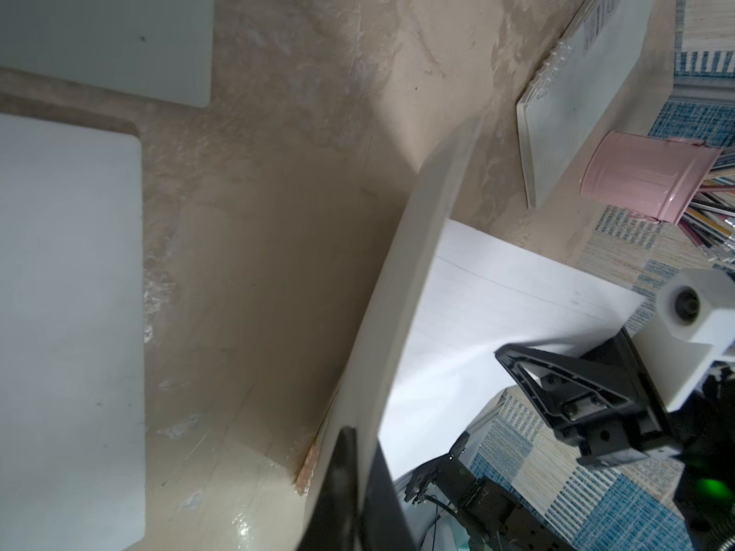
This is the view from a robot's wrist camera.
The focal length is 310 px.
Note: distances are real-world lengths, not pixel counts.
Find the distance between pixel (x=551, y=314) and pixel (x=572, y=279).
Approximately 1.1 inches.
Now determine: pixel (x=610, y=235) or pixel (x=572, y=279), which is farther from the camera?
I think pixel (x=610, y=235).
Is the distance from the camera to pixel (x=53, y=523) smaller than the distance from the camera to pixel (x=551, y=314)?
Yes.
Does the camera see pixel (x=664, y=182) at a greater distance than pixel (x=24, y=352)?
Yes.
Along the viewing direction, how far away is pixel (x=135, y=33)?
Roughly 3.6 inches.
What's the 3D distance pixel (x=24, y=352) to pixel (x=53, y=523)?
It comes to 3.6 inches.
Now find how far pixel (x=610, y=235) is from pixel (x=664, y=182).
Straight line: 13.4 inches.
